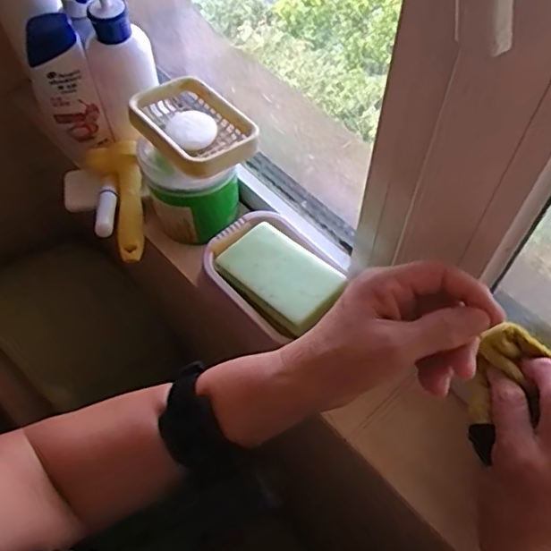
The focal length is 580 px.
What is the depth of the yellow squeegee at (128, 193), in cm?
59.8
